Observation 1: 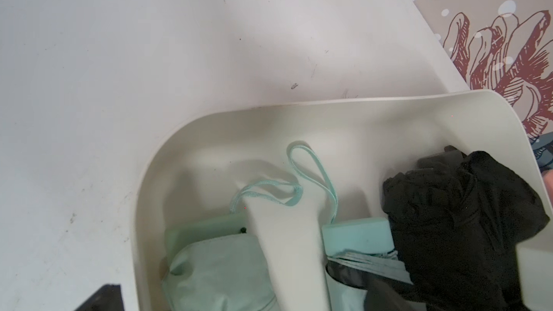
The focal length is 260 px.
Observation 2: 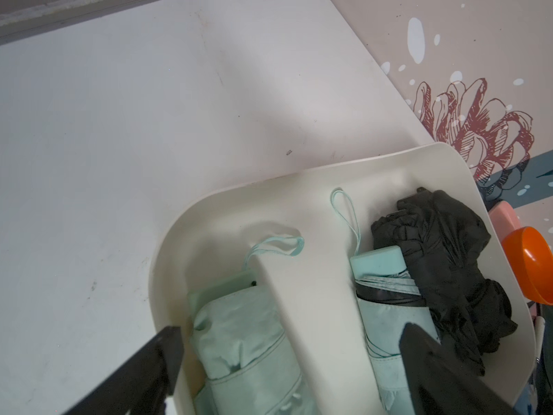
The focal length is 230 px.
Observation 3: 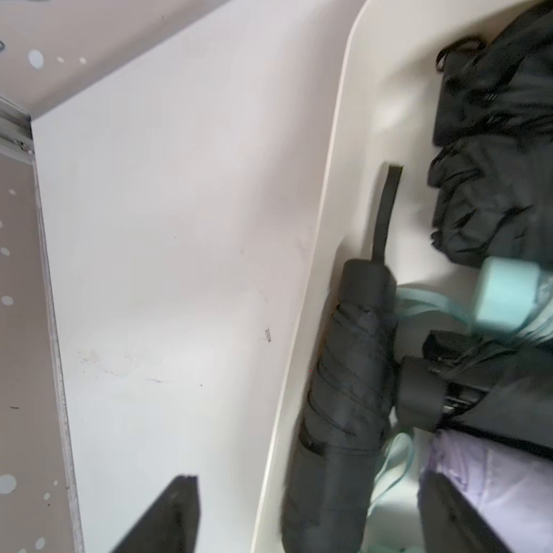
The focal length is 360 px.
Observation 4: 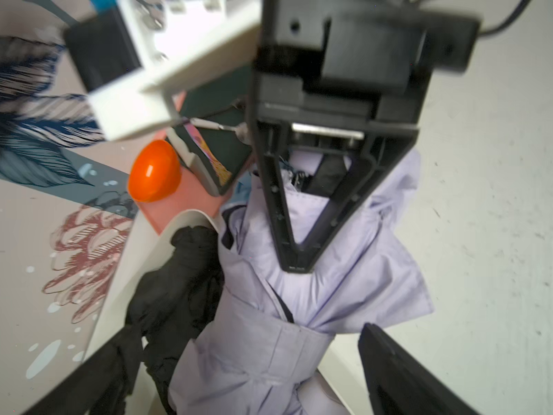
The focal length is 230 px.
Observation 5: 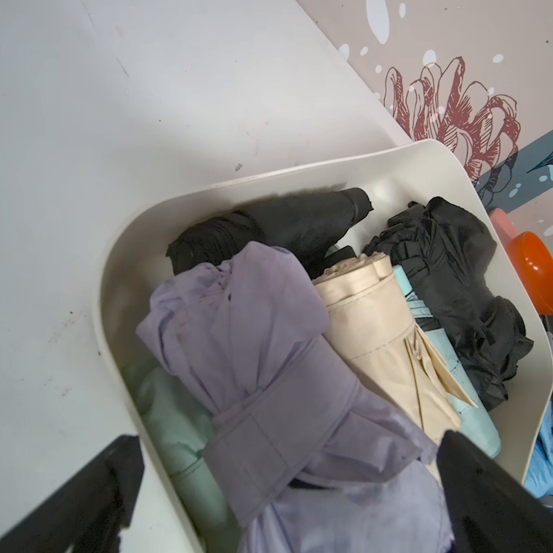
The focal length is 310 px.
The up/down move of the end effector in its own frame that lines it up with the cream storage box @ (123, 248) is 3.8 cm up.
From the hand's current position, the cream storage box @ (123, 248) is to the left.
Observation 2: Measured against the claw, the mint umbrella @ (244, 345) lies left.
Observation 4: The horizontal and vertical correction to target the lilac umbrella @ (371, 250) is 6.0 cm to the right and 1.5 cm up.
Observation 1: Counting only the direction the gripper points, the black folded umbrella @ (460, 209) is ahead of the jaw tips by 10.9 cm.
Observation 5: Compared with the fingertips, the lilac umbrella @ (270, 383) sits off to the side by 0.8 cm to the left.
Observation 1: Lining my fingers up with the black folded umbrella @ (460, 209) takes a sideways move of 18.1 cm to the right.
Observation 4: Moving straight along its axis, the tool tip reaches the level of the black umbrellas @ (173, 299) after 16.2 cm.
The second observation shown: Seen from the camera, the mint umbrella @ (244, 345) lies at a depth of 14.8 cm.
